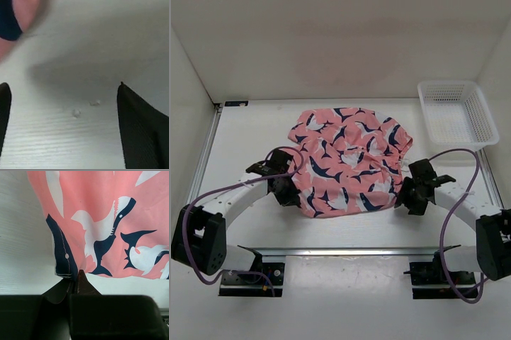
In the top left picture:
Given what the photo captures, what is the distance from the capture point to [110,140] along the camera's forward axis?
0.189 m

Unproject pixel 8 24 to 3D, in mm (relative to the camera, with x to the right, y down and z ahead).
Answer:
(-35, -28, 132)

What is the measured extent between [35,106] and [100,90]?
0.046m

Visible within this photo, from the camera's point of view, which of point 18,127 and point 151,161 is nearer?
point 151,161

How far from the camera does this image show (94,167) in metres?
0.212

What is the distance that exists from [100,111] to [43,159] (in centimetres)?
7.4

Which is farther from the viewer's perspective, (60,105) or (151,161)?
(60,105)

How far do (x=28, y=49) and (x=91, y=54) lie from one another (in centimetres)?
3.4

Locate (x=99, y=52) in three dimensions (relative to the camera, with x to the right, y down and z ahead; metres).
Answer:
(0.008, -0.016, 0.145)

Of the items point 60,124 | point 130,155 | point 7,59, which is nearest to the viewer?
point 130,155

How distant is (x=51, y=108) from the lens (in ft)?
0.594

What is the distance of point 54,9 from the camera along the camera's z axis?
13.4 cm

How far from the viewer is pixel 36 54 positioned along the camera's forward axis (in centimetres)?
15.5

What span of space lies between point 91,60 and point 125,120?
38mm

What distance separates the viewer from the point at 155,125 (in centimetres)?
9.3

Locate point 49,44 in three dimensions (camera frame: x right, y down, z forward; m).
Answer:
(-0.018, -0.021, 0.148)

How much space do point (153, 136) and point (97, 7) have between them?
0.218 feet

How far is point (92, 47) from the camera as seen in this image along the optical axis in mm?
144

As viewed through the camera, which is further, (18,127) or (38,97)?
(18,127)

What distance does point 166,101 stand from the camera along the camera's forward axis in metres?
0.156

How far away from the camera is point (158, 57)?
0.456 ft

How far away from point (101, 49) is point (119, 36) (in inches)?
0.48

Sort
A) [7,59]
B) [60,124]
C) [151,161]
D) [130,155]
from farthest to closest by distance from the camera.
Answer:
[60,124] → [7,59] → [130,155] → [151,161]
